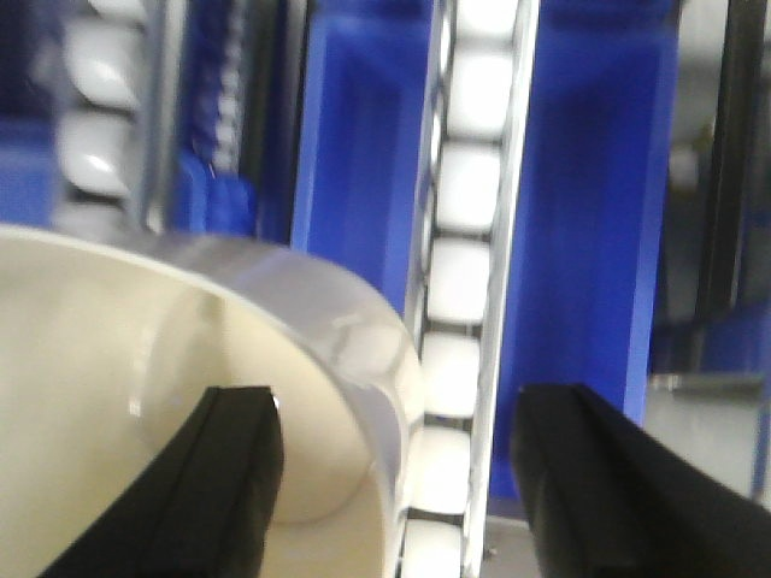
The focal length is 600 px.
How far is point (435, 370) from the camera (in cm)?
22.6
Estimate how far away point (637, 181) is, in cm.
60.5
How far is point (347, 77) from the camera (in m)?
0.692
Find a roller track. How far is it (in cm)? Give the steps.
Pixel: (464, 277)
Edge pixels: (410, 282), (505, 292)
Apparent span = sqrt((505 - 410)^2 + (292 - 282)^2) = 96 px
True span: about 3.7 cm
Distance = focal length * true span / apparent span = 600 * 3.7 / 96 = 23.1 cm
